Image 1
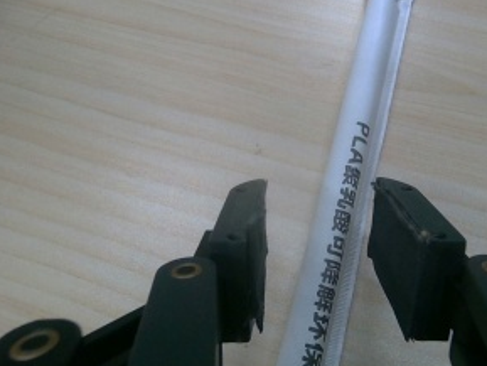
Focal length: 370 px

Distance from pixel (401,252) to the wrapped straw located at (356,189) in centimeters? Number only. 5.0
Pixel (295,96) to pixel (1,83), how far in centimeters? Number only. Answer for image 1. 13.3
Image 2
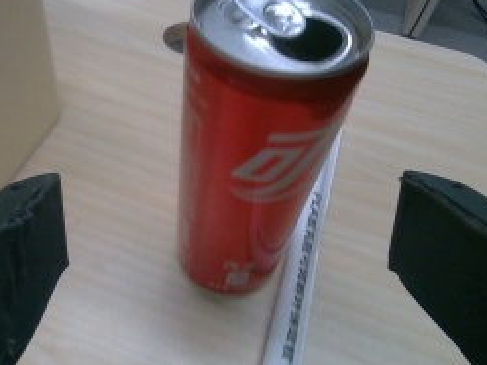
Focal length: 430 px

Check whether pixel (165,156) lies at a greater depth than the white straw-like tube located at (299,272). Yes
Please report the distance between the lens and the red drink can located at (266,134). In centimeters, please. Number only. 13.3
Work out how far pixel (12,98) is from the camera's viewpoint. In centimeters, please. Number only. 21.9
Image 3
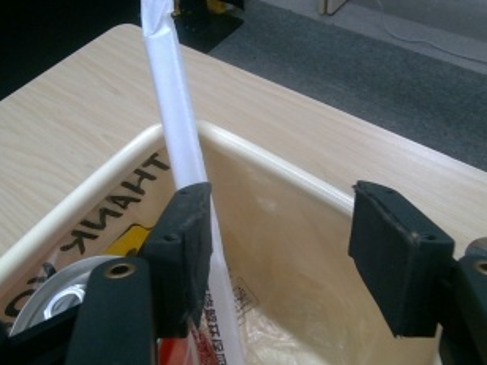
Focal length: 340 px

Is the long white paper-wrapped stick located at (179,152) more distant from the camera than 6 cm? Yes
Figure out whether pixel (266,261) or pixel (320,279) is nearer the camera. pixel (320,279)
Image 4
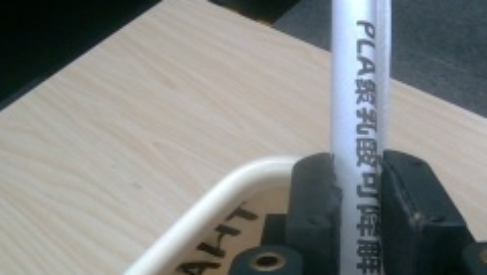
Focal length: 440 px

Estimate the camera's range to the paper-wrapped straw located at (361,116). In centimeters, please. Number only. 9.7
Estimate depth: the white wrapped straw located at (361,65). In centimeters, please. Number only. 10.0
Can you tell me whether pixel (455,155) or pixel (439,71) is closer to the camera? pixel (455,155)
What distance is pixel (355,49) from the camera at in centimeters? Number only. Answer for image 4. 10.1
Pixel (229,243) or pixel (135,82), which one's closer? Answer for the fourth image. pixel (229,243)
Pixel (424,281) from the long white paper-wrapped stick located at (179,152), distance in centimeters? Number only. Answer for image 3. 9.3
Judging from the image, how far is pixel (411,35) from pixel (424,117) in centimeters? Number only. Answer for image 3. 48.8
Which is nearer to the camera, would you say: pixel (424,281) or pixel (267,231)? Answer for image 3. pixel (424,281)
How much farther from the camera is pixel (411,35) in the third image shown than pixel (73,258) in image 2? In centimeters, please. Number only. 122.8
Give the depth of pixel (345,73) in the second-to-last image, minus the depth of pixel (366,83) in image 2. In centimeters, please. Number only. 100.3
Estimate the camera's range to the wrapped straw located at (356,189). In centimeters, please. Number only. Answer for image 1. 12.4
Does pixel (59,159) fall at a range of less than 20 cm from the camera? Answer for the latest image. No
